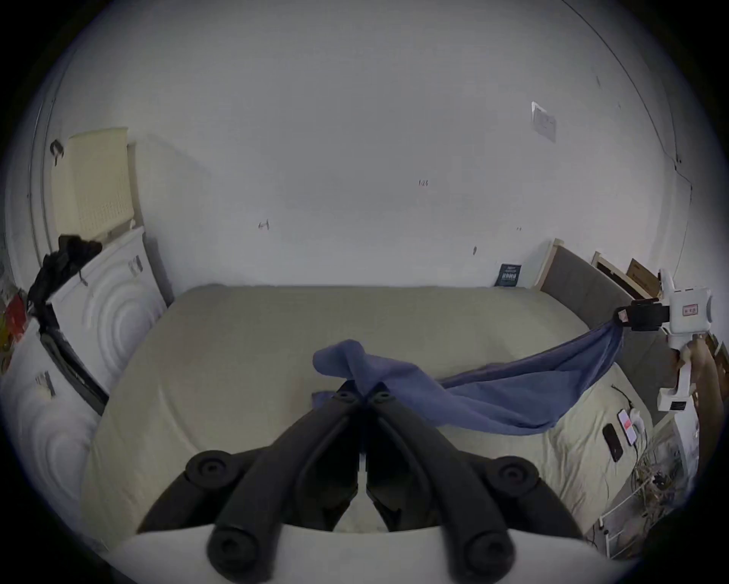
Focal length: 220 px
Q1. Distance, the spot at pixel column 459, row 159 to the spot at pixel column 416, row 199? Measure in inches. Use a full sentence.
A1. Taking depth into account, the spot at pixel column 459, row 159 and the spot at pixel column 416, row 199 are 10.5 inches apart.

Q2. Estimate how far from the lens the spot at pixel column 416, row 199 is. Measure in inches. Use a full sentence.
A2. The depth at the spot at pixel column 416, row 199 is 32.1 inches.

Q3. Is it more than 20 inches from the camera to the spot at pixel column 421, row 235? Return a boolean.
A3. true

Q4. How far from the camera would you say the spot at pixel column 459, row 159 is? Measure in inches. Use a full sentence.
A4. The spot at pixel column 459, row 159 is at a depth of 28.8 inches.

